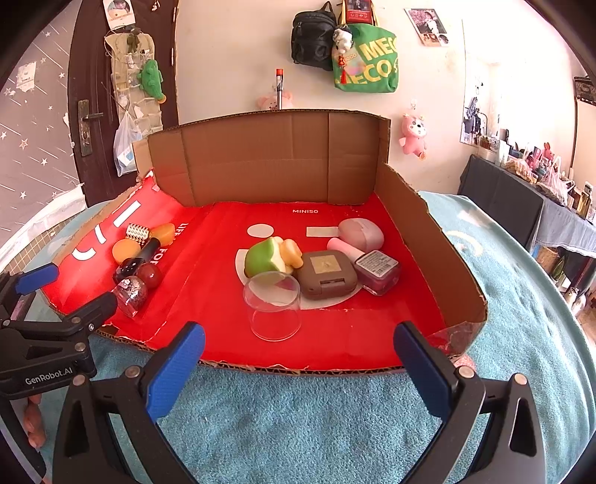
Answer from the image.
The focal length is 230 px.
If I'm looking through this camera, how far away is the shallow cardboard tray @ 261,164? approx. 297 millimeters
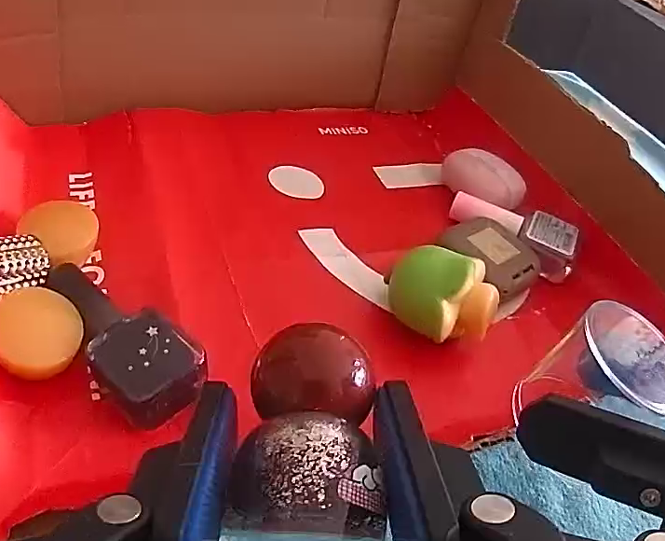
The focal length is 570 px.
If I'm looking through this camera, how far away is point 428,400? approx. 227 millimeters
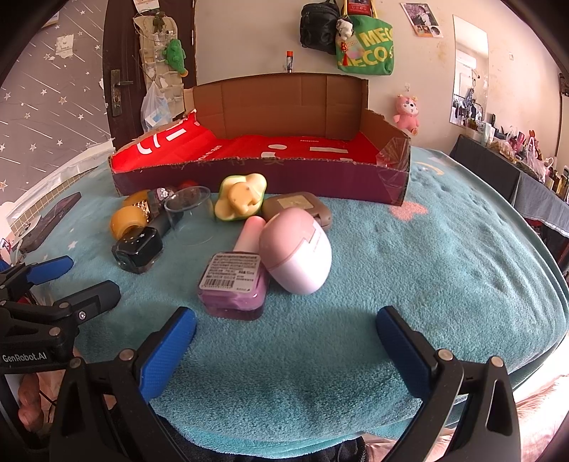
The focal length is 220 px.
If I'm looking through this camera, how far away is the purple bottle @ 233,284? approx. 104 millimeters
